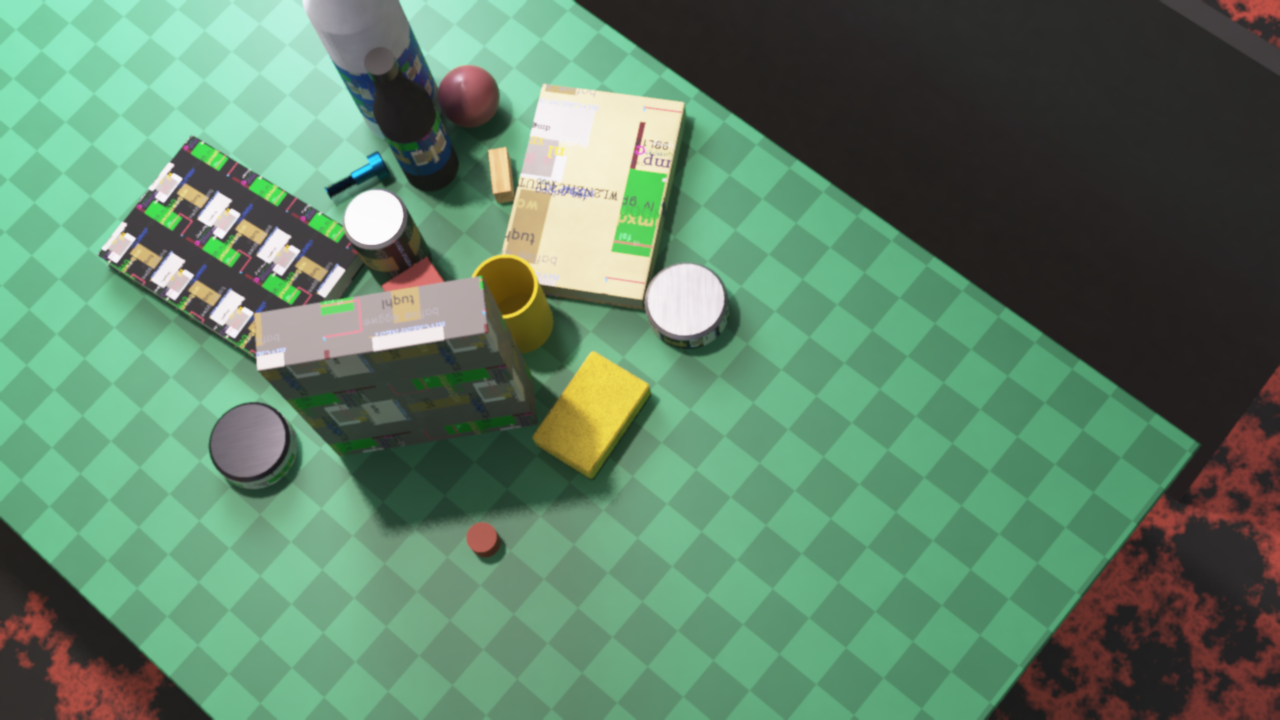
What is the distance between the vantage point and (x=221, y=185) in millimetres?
1857

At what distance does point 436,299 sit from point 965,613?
23.09 inches

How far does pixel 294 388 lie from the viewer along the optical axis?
157.2 cm

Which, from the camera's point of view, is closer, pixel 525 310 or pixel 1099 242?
pixel 525 310

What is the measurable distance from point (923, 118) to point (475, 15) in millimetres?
512

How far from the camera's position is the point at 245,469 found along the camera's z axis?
1740mm

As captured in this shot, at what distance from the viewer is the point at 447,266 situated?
1.830 metres

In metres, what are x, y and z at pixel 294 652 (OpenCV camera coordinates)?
(-0.341, 0.289, 1.708)

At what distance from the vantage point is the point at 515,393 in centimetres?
166.3

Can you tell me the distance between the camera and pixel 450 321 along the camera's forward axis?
1.515 meters

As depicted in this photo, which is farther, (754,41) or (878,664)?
(754,41)

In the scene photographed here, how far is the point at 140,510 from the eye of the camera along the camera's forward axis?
1.774 meters

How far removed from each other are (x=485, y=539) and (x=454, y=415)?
126 millimetres

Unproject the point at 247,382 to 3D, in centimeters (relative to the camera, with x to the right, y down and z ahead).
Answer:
(-41.1, 2.4, 180.9)

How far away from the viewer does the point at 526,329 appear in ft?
5.686

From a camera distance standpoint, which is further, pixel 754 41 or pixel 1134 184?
pixel 754 41

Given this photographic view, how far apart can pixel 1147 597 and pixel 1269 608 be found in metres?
0.155

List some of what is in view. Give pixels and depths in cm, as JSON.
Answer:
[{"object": "mug", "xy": [514, 294], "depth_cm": 180.5}, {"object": "can", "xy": [687, 305], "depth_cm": 174.9}]
